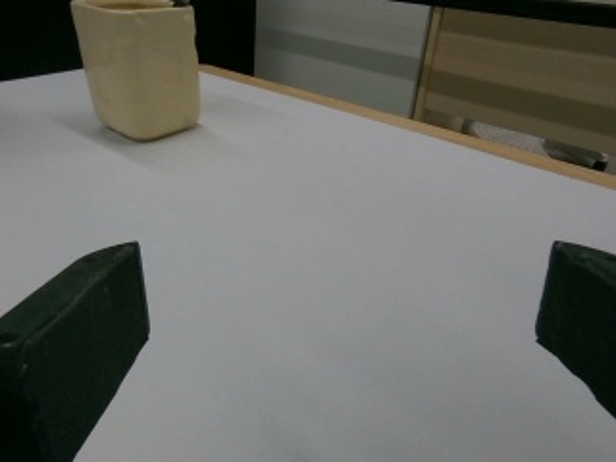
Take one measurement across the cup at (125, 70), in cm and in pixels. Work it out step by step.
Real size ≈ 9.7 cm
Edges: (85, 70), (197, 70)
Size in pixels = 197 − 85 = 112 px
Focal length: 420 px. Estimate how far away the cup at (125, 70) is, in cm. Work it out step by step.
Distance = focal length × real size ÷ size in pixels = 420 × 9.7 ÷ 112 = 36.4 cm
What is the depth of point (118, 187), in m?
0.316
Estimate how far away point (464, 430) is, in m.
0.166
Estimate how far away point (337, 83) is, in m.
1.668
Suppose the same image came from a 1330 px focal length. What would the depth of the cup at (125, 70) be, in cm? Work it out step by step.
Distance = focal length × real size ÷ size in pixels = 1330 × 9.7 ÷ 112 = 115.2 cm
